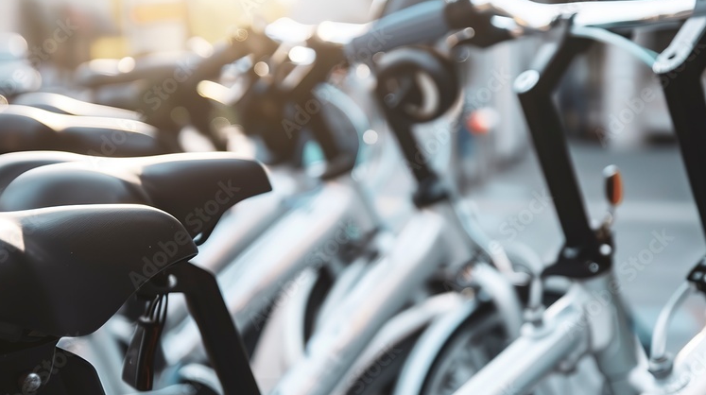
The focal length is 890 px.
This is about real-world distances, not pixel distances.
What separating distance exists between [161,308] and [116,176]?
193 mm

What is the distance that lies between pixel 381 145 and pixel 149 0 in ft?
14.1

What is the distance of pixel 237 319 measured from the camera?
242 centimetres

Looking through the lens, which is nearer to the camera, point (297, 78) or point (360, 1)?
point (297, 78)

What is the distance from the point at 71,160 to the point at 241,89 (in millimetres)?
1297

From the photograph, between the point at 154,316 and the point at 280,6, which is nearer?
the point at 154,316

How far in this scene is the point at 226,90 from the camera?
10.2ft

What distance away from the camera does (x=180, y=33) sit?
711cm

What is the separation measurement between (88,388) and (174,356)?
4.67ft

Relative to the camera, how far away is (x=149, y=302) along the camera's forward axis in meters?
1.17

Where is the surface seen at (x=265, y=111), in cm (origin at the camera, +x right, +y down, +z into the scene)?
(-24, -24, 249)

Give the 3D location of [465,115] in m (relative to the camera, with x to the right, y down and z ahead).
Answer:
(0.92, -0.67, 7.30)

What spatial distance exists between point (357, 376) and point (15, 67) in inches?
599

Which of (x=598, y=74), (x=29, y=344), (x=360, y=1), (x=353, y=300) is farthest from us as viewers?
(x=598, y=74)

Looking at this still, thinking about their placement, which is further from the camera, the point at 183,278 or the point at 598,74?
the point at 598,74

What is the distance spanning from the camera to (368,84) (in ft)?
7.90

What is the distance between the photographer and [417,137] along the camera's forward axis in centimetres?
218

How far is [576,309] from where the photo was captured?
167 centimetres

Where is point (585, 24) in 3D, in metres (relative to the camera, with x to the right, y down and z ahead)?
(0.41, -0.30, 1.54)

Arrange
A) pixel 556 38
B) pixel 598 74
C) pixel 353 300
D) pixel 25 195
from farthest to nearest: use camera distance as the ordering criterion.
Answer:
pixel 598 74
pixel 353 300
pixel 556 38
pixel 25 195

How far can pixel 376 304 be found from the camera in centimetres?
214

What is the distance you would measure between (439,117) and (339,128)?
2.04ft

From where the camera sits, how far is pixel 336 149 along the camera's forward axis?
2.54m
